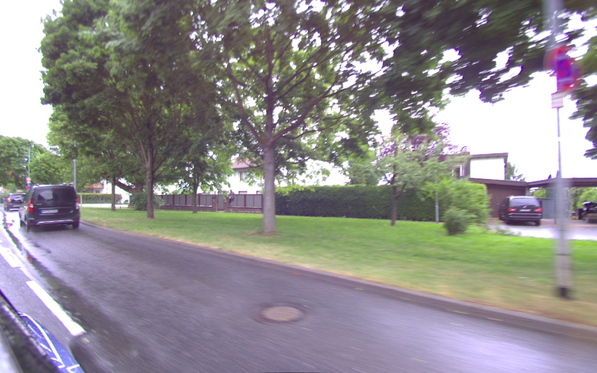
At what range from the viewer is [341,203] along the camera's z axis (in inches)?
966

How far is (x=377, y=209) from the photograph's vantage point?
22933mm

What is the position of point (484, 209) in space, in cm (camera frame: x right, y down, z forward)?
(760, 93, 1233)

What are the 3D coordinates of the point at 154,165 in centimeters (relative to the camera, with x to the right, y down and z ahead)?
(-757, -106, 1686)

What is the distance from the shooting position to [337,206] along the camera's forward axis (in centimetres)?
2471

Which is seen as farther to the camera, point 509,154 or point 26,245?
point 509,154

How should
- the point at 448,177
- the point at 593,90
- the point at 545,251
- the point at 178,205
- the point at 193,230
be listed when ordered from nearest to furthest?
the point at 593,90, the point at 545,251, the point at 193,230, the point at 448,177, the point at 178,205

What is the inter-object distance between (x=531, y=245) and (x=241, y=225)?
10641 mm

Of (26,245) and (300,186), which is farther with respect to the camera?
(300,186)

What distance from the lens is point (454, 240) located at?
978cm

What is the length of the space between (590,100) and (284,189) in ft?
58.4

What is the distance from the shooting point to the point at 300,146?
12.4 m

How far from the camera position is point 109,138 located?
858 inches

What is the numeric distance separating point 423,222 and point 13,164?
6158cm

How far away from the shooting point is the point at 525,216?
18247 millimetres

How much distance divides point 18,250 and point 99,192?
2288 inches

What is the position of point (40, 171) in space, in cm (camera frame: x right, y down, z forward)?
(-3794, -203, 4655)

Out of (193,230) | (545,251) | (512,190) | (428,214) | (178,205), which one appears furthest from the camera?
(178,205)

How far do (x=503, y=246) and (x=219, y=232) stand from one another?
861 centimetres

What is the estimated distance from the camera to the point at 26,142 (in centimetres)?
5199

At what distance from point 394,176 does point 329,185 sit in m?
9.04

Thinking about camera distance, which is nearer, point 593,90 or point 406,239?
point 593,90

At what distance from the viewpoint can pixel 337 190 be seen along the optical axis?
24965 mm
